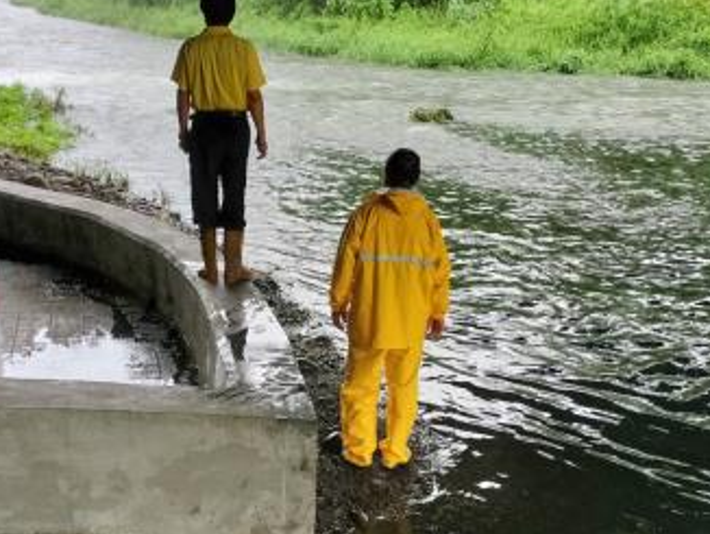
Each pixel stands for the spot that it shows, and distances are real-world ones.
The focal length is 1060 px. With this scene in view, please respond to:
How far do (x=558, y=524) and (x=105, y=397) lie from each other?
2301 mm

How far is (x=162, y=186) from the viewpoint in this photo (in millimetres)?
13490

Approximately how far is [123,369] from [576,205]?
24.0 feet

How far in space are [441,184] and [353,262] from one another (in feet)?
28.5

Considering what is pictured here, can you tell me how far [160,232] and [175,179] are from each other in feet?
21.7

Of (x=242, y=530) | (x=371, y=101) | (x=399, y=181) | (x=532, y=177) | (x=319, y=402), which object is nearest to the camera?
(x=242, y=530)

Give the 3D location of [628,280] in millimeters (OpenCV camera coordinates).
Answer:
(2360, 108, 9273)

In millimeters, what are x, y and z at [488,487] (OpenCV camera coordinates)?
(688, 1130, 5558)

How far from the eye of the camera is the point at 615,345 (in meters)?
7.63

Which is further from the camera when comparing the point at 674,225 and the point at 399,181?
the point at 674,225

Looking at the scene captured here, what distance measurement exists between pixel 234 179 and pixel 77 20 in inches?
2393

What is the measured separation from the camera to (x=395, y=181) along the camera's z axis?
517cm

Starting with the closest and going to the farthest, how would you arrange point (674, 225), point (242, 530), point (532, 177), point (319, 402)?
point (242, 530)
point (319, 402)
point (674, 225)
point (532, 177)

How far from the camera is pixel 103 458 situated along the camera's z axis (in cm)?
426

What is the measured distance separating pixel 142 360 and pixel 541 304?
3.46 metres

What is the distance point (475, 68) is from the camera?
31097 millimetres

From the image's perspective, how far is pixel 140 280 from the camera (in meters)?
7.47

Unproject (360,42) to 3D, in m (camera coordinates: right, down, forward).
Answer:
(0.18, -7.53, 35.29)

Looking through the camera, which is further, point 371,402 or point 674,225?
point 674,225

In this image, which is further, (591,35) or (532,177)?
(591,35)

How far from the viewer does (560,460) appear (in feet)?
19.2

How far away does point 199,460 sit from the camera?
14.0 ft

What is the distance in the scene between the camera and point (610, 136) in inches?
708
